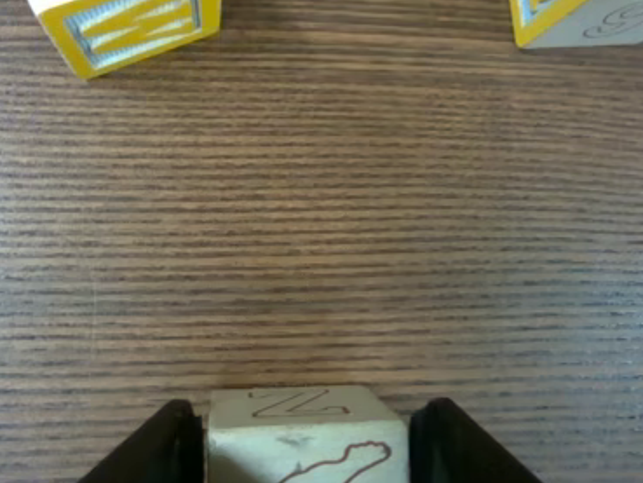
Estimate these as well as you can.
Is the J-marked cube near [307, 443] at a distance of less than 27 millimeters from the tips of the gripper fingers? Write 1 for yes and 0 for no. 1
